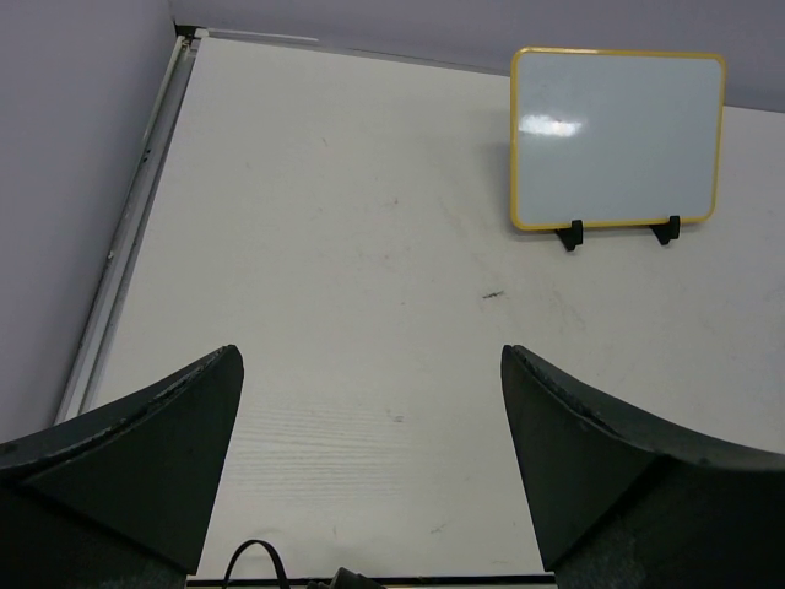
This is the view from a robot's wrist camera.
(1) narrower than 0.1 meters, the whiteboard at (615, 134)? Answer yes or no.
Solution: no
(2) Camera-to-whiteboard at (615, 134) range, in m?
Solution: about 0.593 meters
